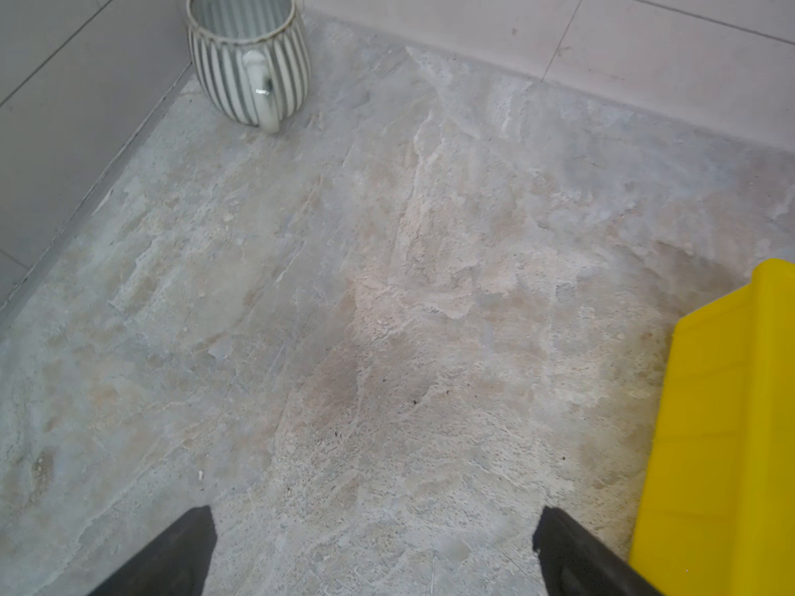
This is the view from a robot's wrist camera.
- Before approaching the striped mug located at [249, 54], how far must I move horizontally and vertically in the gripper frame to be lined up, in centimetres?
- left: 9.6 cm, up: 13.8 cm
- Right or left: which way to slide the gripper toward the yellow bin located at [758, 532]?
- right
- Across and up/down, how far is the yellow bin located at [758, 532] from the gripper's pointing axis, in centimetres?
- right: 17.8 cm, down: 6.8 cm
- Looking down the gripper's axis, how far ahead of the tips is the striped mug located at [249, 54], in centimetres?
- 25.9 cm
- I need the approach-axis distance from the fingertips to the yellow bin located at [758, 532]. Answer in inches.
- 1.5 in
